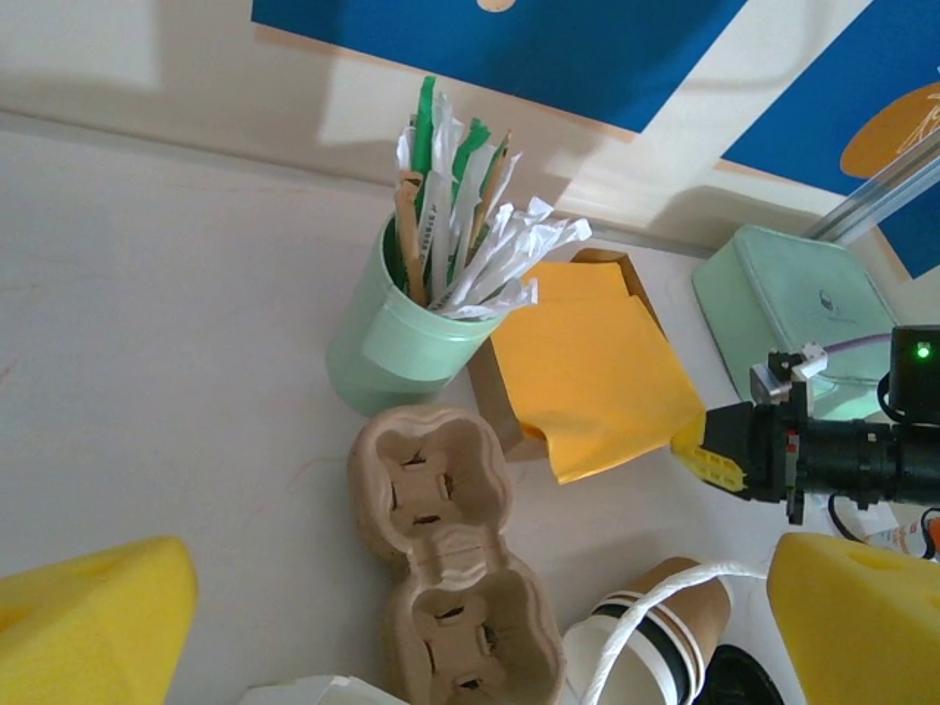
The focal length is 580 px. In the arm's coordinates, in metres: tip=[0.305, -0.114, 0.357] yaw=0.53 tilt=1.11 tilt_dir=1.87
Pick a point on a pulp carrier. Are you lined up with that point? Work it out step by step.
Pulp carrier: at (442, 551)
Spot straight below the gripper: (246, 703)
Error right in the picture ≈ 0.095 m
Error up in the picture ≈ 0.082 m
Picture right, in the arm's axes = (cos(yaw), sin(yaw)) = (cos(0.53), sin(0.53)) = (0.863, 0.506)
Picture up, in the arm's axes = (-sin(yaw), cos(yaw)) = (-0.506, 0.863)
Move = error right · picture right + error up · picture up = 0.095 · (0.863, 0.506) + 0.082 · (-0.506, 0.863) = (0.040, 0.119) m
Target = tip + move = (0.305, -0.114) + (0.040, 0.119) = (0.345, 0.005) m
Length of the move = √(0.040² + 0.119²) = 0.126 m
Lined up (within 0.02 m)? 0.126 ≥ 0.02, so no
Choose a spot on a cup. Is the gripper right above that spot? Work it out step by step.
Cup: at (646, 639)
Spot straight below the gripper: (246, 703)
Error right in the picture ≈ 0.243 m
Error up in the picture ≈ 0.039 m
Picture right, in the arm's axes = (cos(yaw), sin(yaw)) = (cos(0.53), sin(0.53)) = (0.863, 0.506)
Picture up, in the arm's axes = (-sin(yaw), cos(yaw)) = (-0.506, 0.863)
Move = error right · picture right + error up · picture up = 0.243 · (0.863, 0.506) + 0.039 · (-0.506, 0.863) = (0.190, 0.157) m
Target = tip + move = (0.305, -0.114) + (0.190, 0.157) = (0.495, 0.043) m
Length of the move = √(0.190² + 0.157²) = 0.246 m
Lined up (within 0.02 m)? 0.246 ≥ 0.02, so no
